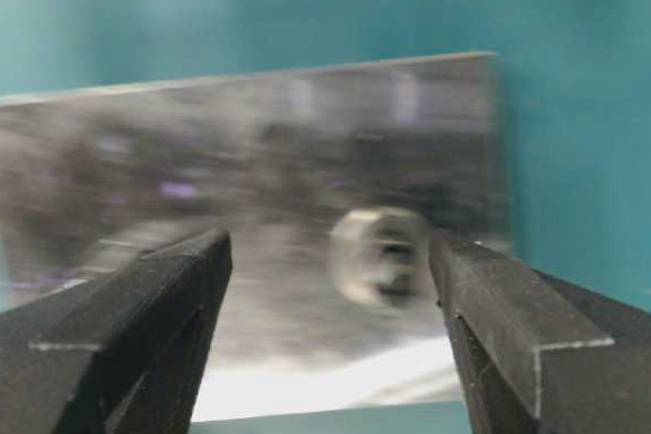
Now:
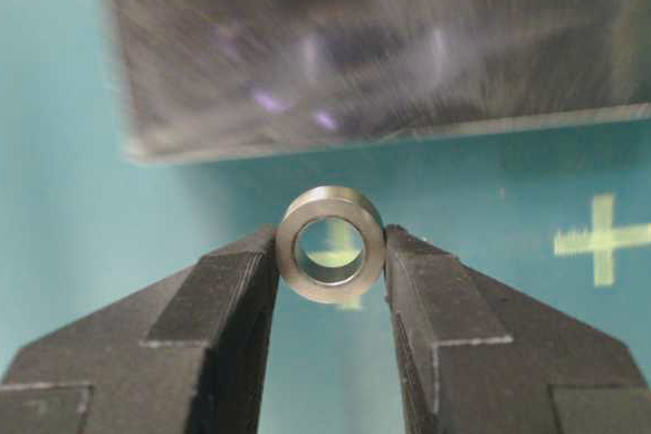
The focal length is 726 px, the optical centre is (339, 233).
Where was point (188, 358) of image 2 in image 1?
on the gripper
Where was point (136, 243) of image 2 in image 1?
out of view
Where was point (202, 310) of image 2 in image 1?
on the gripper
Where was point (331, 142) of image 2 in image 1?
hidden
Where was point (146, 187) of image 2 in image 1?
hidden
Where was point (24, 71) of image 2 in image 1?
out of view
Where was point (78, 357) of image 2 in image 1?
on the gripper
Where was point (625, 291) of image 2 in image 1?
out of view
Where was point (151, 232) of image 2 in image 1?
out of view
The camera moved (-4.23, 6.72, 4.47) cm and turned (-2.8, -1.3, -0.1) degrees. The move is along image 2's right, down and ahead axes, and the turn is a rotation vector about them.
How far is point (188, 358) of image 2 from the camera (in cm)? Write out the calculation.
Match in image 1: it moves with the camera, so can't triangulate
Depth by eye: about 9.0 cm
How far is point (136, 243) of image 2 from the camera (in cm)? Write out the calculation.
Match in image 1: out of view, so can't triangulate
Depth by eye: about 21.4 cm
